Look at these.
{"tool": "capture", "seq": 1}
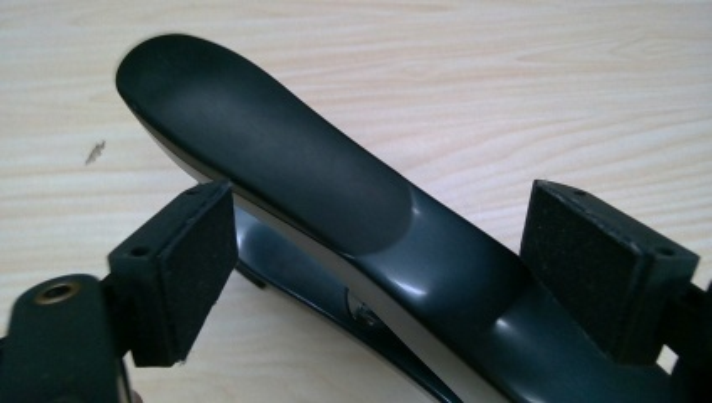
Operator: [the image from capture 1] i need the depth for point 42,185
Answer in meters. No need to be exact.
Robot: 0.19 metres
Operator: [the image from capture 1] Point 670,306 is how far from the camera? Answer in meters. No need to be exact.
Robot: 0.07 metres
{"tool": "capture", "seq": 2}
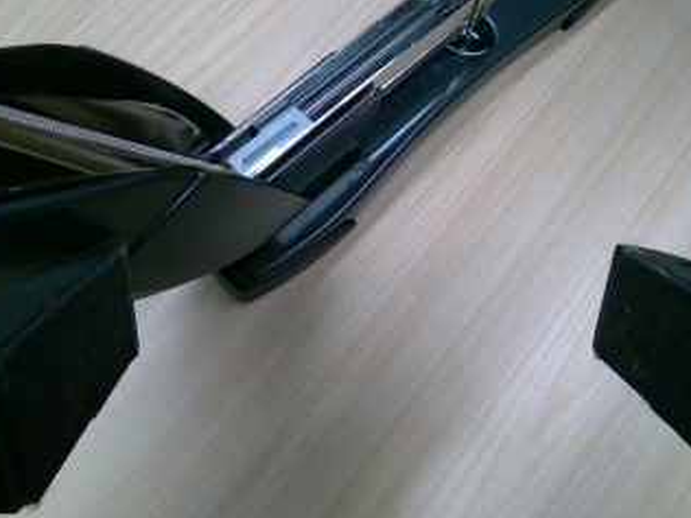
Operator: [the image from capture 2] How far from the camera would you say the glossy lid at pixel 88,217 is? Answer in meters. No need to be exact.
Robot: 0.07 metres
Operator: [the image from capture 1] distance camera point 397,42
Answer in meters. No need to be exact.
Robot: 0.25 metres
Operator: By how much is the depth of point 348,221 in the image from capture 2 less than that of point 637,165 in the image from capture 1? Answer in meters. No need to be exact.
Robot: 0.05 metres
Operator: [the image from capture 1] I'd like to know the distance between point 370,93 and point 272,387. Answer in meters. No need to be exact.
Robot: 0.17 metres
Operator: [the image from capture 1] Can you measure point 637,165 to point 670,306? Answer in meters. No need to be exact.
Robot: 0.20 metres
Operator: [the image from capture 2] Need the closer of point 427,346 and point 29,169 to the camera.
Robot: point 29,169
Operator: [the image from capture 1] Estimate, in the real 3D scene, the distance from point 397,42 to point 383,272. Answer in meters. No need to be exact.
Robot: 0.21 metres
